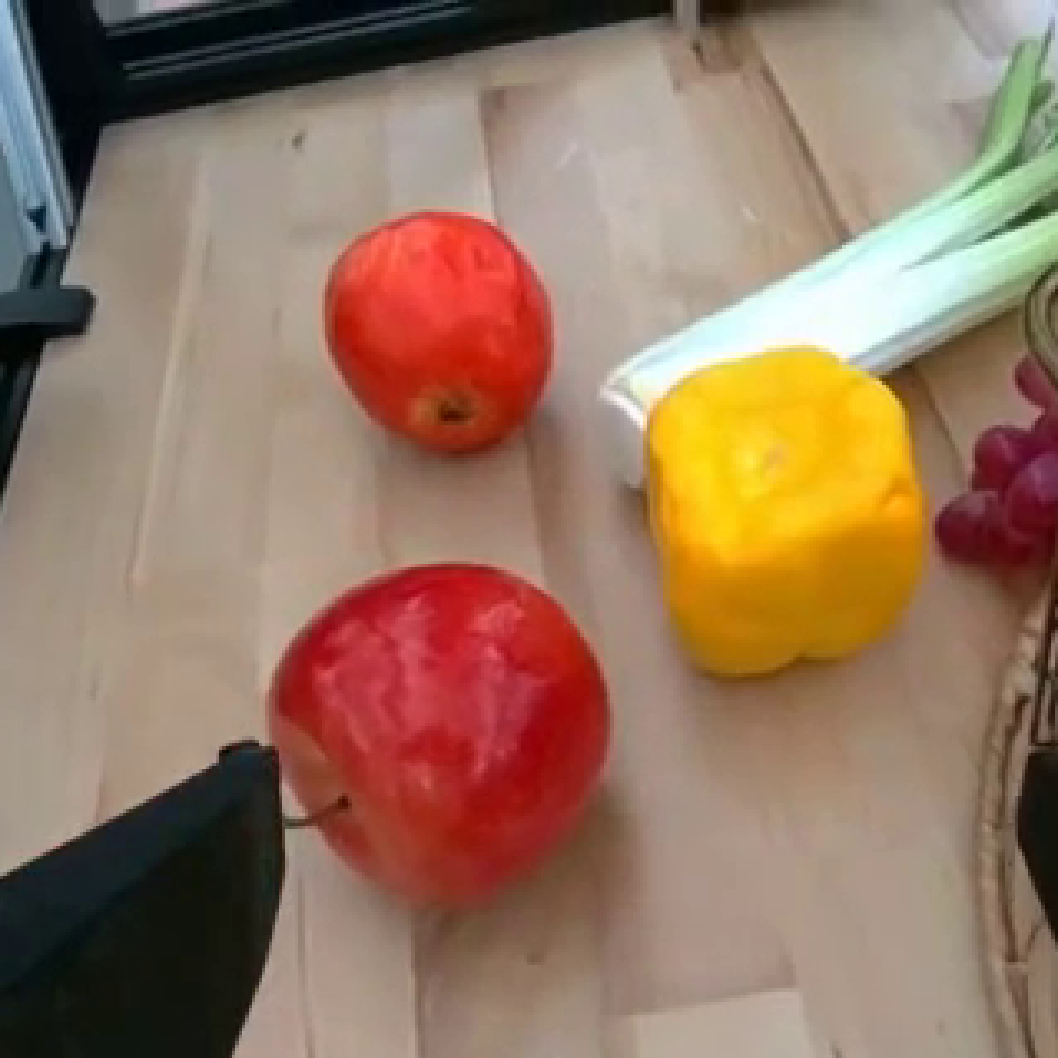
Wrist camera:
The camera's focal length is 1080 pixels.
From this photo, how wide is the red apple at pixel column 439, row 684 in centimeters? No need to be exact. Answer: 7
Before I pick it up, is the yellow pepper at pixel column 781, row 482 wider than 3.2 cm? True or false? Answer: True.
Could you estimate how far the yellow pepper at pixel column 781, row 482 is from the camera in centimeters? No need to be exact. Answer: 26
Estimate the real-world distance between the red apple at pixel column 439, row 684 and the yellow pepper at pixel column 781, row 482. (Unit: centimeters) No need to be exact. Answer: 9
